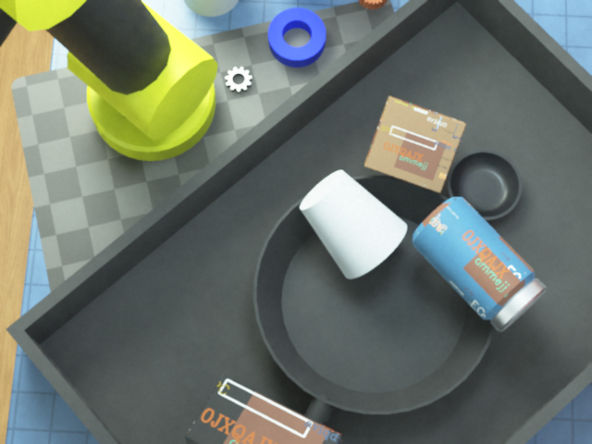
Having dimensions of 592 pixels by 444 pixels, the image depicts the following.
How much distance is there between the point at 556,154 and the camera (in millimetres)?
1260

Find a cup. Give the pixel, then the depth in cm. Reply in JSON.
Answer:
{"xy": [351, 224], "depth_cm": 114.6}

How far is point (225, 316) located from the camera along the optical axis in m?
1.210

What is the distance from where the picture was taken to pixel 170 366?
1196 millimetres

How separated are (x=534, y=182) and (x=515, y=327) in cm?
15.6

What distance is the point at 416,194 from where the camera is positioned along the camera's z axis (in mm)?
1210

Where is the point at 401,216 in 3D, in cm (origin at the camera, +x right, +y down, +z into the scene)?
(10.9, -0.5, 123.5)

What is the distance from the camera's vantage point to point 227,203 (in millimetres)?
1245

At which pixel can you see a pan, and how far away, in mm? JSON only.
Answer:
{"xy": [366, 319], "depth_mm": 1205}

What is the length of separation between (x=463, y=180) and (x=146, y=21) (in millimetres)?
386

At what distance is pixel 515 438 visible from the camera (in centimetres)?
110.3

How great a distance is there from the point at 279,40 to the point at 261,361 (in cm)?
34.3

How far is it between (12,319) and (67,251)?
0.658 m

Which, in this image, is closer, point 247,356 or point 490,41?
point 247,356

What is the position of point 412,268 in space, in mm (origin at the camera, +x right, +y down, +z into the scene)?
(118, 47, 1220)

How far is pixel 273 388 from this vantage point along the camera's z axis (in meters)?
1.189

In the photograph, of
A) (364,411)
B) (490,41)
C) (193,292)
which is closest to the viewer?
(364,411)

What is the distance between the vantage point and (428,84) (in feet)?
4.210

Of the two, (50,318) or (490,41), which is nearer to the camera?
(50,318)
